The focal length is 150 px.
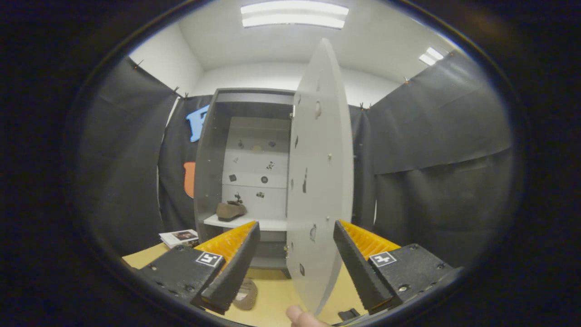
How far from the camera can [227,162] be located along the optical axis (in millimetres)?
754

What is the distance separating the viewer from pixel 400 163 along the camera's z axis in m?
0.862

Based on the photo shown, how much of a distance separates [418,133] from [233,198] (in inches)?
47.48

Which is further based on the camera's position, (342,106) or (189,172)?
(189,172)

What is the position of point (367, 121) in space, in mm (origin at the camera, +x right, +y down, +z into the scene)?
(668, -503, 1195)

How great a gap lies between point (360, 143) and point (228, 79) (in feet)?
5.131

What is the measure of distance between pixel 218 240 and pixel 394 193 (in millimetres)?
1138

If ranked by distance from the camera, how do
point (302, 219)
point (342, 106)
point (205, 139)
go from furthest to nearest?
point (205, 139), point (302, 219), point (342, 106)

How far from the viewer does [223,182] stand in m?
0.736

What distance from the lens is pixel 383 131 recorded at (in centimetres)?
102.1

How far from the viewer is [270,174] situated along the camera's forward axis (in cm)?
78.3

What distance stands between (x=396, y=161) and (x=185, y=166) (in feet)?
5.099

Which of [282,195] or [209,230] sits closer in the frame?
[209,230]

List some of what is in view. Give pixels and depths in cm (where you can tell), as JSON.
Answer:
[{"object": "shoe cabinet", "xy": [247, 172], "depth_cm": 76.4}, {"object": "table", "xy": [272, 299]}, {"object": "brown shoe", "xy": [230, 210], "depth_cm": 52.4}, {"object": "booklet", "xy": [179, 237], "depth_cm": 55.3}]

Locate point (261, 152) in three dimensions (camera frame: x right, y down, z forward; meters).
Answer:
(-0.184, -0.104, 0.792)

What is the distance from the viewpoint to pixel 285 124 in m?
0.837

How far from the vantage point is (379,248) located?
84 millimetres

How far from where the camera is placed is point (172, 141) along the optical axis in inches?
35.24
